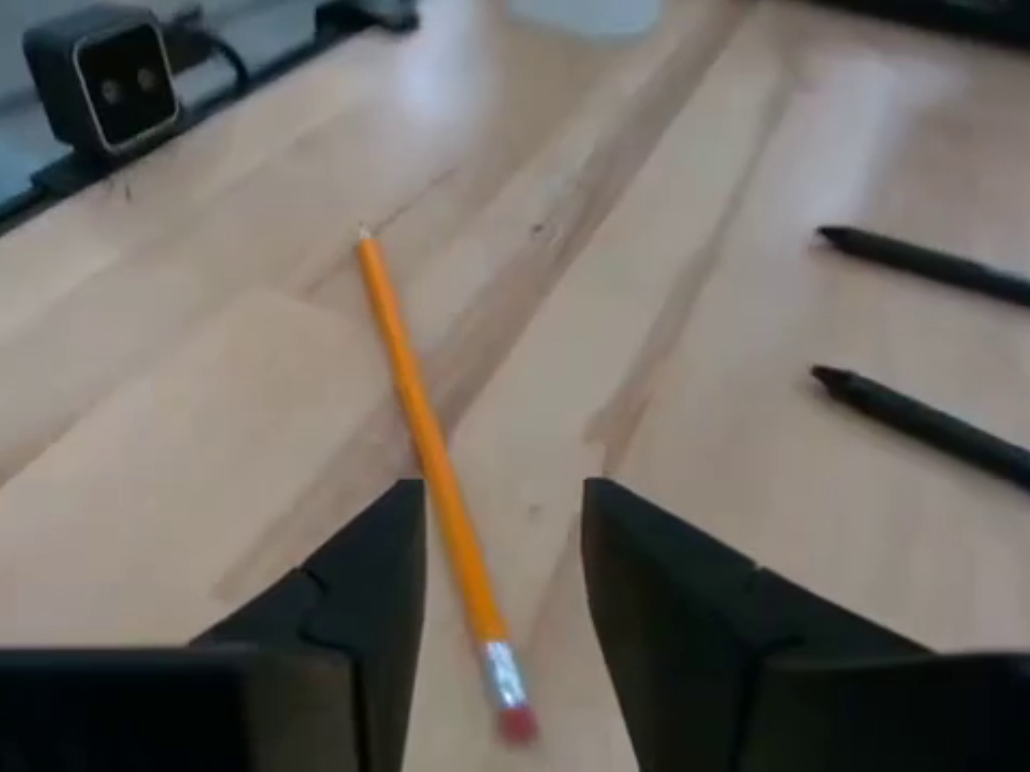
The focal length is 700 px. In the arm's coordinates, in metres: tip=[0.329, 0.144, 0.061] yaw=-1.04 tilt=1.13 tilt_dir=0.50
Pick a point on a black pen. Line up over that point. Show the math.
Black pen: at (1016, 463)
Going straight down, the gripper lands at: (461, 682)
Gap right in the image ≈ 0.170 m
Gap up in the image ≈ 0.066 m
Image right, in the arm's axes = (cos(yaw), sin(yaw)) = (cos(-1.04), sin(-1.04)) = (0.506, -0.862)
Image up, in the arm's axes = (-sin(yaw), cos(yaw)) = (0.862, 0.506)
Move = gap right × image right + gap up × image up = 0.170 × (0.506, -0.862) + 0.066 × (0.862, 0.506) = (0.143, -0.113) m
Goal = tip + move = (0.329, 0.144) + (0.143, -0.113) = (0.472, 0.031) m
Length of the move = √(0.143² + (-0.113)²) = 0.182 m
Lined up before the move (within 0.02 m)? 0.182 ≥ 0.02, so no
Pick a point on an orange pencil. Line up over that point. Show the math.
Orange pencil: at (461, 538)
Going straight down, the gripper lands at: (461, 682)
Gap right in the image ≈ 0.001 m
Gap up in the image ≈ 0.037 m
Image right, in the arm's axes = (cos(yaw), sin(yaw)) = (cos(-1.04), sin(-1.04)) = (0.506, -0.862)
Image up, in the arm's axes = (-sin(yaw), cos(yaw)) = (0.862, 0.506)
Move = gap right × image right + gap up × image up = 0.001 × (0.506, -0.862) + 0.037 × (0.862, 0.506) = (0.032, 0.018) m
Goal = tip + move = (0.329, 0.144) + (0.032, 0.018) = (0.361, 0.162) m
Length of the move = √(0.032² + 0.018²) = 0.037 m
Lined up before the move (within 0.02 m)? 0.037 ≥ 0.02, so no
